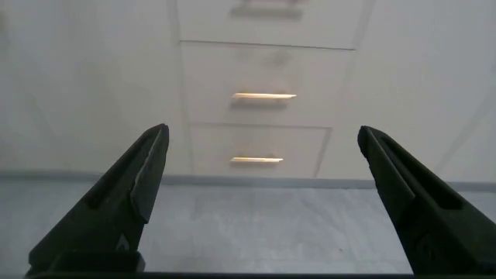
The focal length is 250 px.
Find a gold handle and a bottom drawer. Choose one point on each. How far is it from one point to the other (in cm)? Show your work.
Gold handle: at (236, 159), depth ≈ 80.5 cm
Bottom drawer: at (222, 142), depth ≈ 76.2 cm
Offset in the image plane ≈ 6.8 cm
Depth offset = 80.5 - 76.2 = 4.3 cm
Straight-line distance = √(offset in the image plane² + depth offset²) = √(6.8² + 4.3²) = 8.0 cm
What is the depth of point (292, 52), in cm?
58.6
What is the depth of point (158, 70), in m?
0.599
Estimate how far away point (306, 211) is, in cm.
82.3
